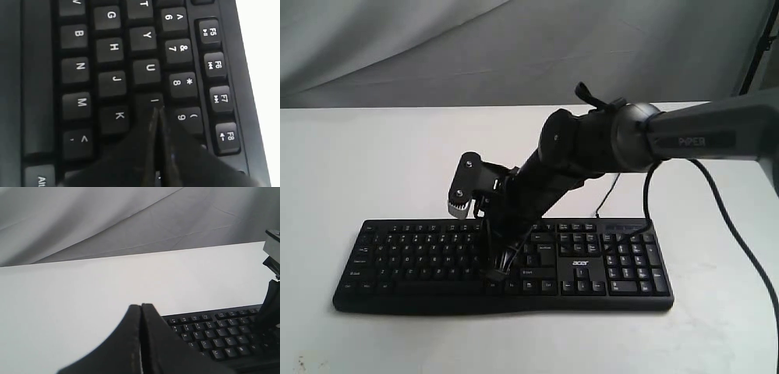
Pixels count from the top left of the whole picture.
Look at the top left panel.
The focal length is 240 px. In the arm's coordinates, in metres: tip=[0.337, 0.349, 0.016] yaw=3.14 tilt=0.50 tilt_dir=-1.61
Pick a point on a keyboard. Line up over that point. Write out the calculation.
Keyboard: at (111, 46)
Going straight down, the gripper lands at: (157, 136)
Gap right in the image ≈ -0.026 m
Gap up in the image ≈ 0.048 m
Image right, in the arm's axes = (cos(yaw), sin(yaw)) = (cos(3.14), sin(3.14)) = (-1.000, 0.002)
Image up, in the arm's axes = (-sin(yaw), cos(yaw)) = (-0.002, -1.000)
Move = gap right × image right + gap up × image up = -0.026 × (-1.000, 0.002) + 0.048 × (-0.002, -1.000) = (0.026, -0.048) m
Goal = tip + move = (0.337, 0.349) + (0.026, -0.048) = (0.363, 0.301) m
Distance to move = √(0.026² + (-0.048)²) = 0.055 m
Lined up before the move (within 0.02 m)? 0.055 ≥ 0.02, so no
